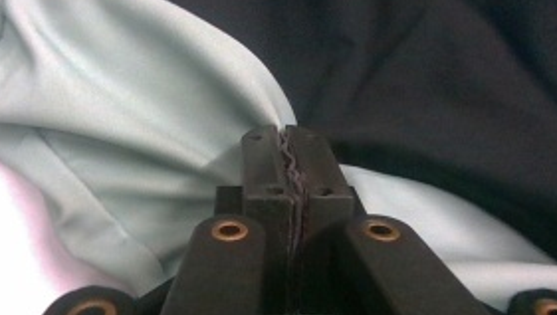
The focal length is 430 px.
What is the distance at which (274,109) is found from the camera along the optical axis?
0.12 m

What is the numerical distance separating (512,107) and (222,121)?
11.5 cm

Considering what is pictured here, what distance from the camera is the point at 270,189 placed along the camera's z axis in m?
0.08

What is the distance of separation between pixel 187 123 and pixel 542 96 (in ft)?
0.47

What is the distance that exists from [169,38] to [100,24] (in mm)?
23

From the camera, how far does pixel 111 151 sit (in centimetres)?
11.9

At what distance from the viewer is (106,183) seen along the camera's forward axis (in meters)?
0.12

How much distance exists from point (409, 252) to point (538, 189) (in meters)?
0.09

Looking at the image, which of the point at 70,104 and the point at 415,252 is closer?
the point at 415,252

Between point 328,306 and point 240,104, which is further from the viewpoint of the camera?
point 240,104

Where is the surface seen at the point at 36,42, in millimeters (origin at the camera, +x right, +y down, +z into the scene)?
(-71, -34, 119)

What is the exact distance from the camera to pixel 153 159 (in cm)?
11.8

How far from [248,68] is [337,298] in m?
0.07

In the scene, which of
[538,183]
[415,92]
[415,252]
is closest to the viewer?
[415,252]

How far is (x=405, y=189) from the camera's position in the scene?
0.14 meters

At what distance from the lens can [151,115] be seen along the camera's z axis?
0.12m

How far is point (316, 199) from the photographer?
79mm

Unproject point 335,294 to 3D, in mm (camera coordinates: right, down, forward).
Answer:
(10, 24, 78)

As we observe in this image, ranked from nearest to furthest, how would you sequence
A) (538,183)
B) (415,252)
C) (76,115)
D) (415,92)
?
(415,252)
(76,115)
(538,183)
(415,92)

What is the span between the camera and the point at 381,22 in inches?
6.95

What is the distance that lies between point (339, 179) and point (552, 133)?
0.388 feet

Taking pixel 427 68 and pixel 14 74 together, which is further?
pixel 427 68

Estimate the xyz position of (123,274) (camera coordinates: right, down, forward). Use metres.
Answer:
(-0.043, 0.032, 0.116)
